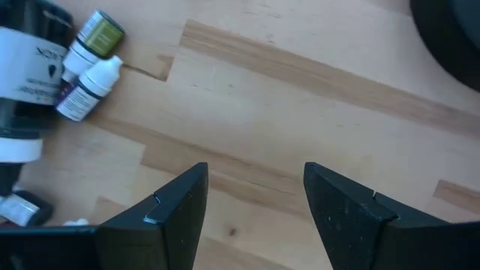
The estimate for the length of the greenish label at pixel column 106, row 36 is 2 cm.
